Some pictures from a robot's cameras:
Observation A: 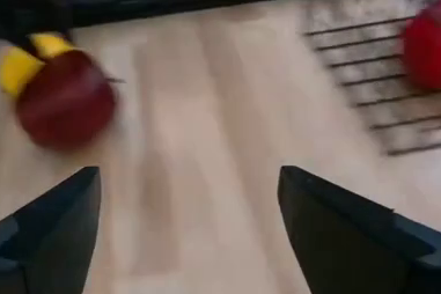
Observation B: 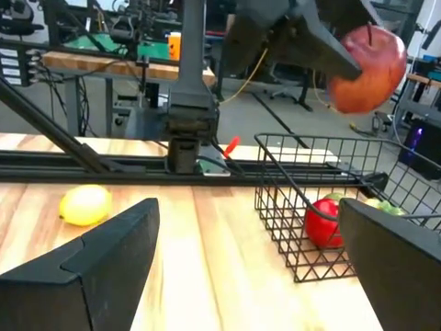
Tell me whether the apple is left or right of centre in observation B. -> right
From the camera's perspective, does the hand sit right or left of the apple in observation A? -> right
